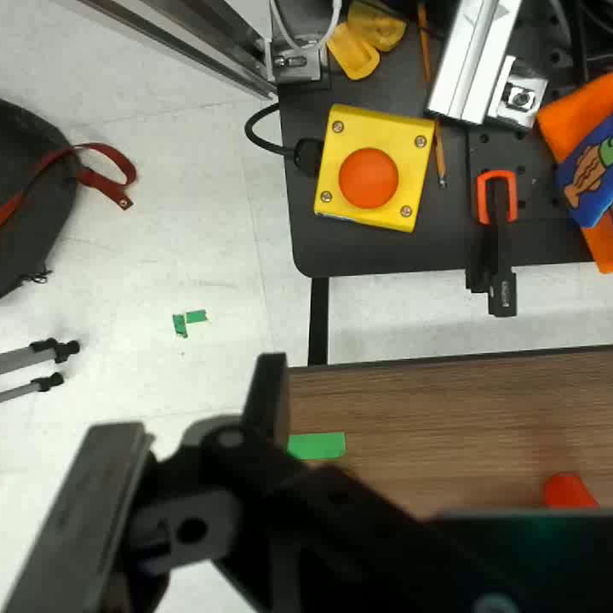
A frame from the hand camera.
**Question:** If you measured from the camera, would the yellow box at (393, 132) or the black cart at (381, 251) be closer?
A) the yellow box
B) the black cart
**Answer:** A

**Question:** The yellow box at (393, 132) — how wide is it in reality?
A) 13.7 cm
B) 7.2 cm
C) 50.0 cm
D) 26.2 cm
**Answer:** B

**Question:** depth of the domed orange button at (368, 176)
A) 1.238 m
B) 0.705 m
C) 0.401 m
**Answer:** C

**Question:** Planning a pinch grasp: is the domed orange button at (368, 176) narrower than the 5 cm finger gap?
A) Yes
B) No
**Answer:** A

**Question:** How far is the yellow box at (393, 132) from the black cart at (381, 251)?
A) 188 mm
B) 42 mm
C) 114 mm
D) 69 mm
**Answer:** C

